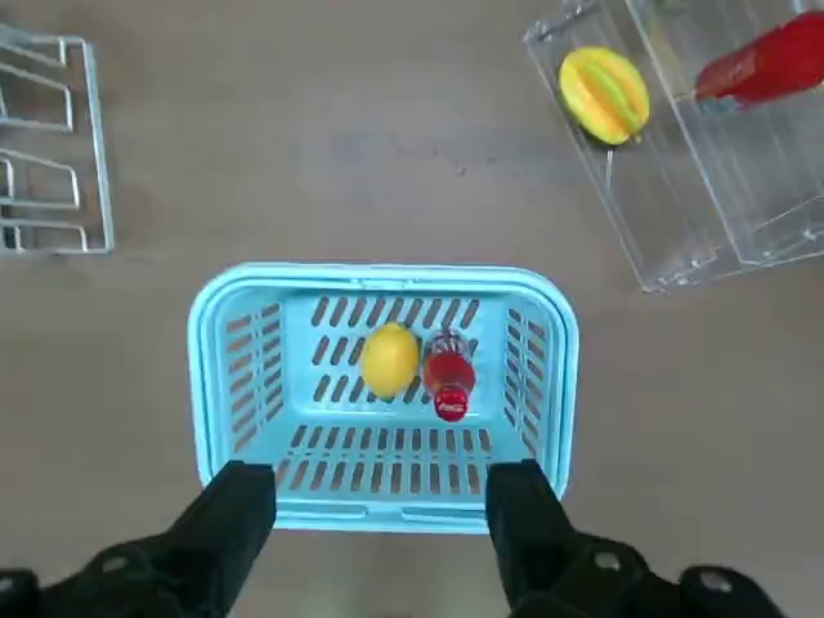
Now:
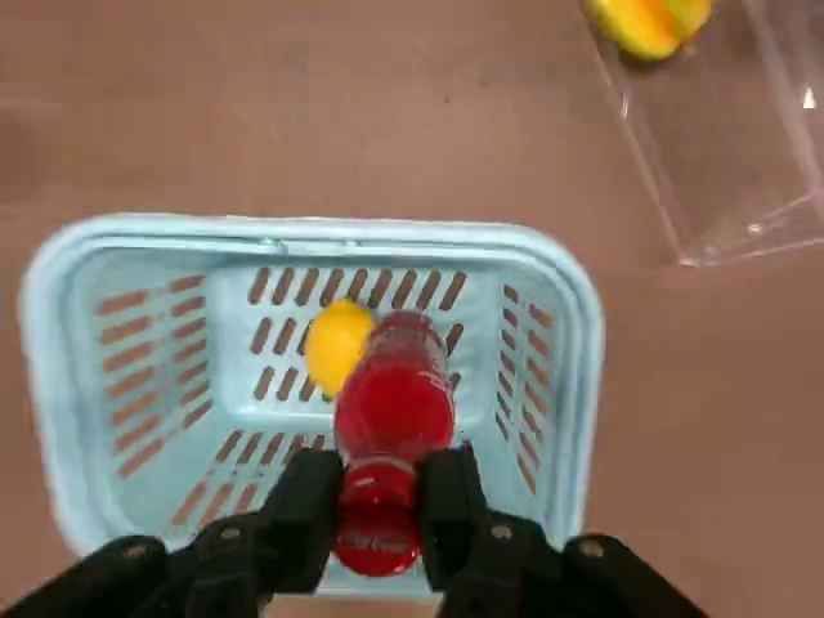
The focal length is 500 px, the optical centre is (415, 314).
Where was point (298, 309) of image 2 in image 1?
[349, 329]
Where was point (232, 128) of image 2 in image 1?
[302, 193]
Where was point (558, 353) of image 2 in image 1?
[550, 356]
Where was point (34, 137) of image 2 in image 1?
[152, 201]
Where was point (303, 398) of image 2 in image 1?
[352, 399]
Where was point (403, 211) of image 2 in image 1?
[431, 254]
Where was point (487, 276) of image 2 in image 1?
[495, 302]
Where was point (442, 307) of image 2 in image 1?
[461, 325]
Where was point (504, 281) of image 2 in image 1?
[508, 306]
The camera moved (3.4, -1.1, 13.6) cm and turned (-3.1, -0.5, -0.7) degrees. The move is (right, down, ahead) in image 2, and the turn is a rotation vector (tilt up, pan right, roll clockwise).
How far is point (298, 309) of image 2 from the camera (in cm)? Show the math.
Same point in image 1: (349, 329)
Lens distortion: small
With the camera's turn undone = (349, 329) rotated by (3.1, 0.5, 0.7) degrees = (353, 301)
Parallax in x = 353 - 298 = 55 px
Pixels from centre = 353 - 415 = -62 px
Depth = (focal length * move right - pixels from centre * move ahead) / parallax = (500 * 3.4 - (-62) * 13.6) / 55 = (1700 - (-843.2)) / 55 = 2543.2 / 55 = 46.2 cm
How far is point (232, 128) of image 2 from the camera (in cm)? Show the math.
Same point in image 1: (302, 193)
Lens distortion: small
With the camera's turn undone = (302, 193) rotated by (3.1, 0.5, 0.7) degrees = (307, 163)
Parallax in x = 307 - 232 = 75 px
Pixels from centre = 307 - 415 = -108 px
Depth = (focal length * move right - pixels from centre * move ahead) / parallax = (500 * 3.4 - (-108) * 13.6) / 75 = (1700 - (-1468.8)) / 75 = 3168.8 / 75 = 42.3 cm
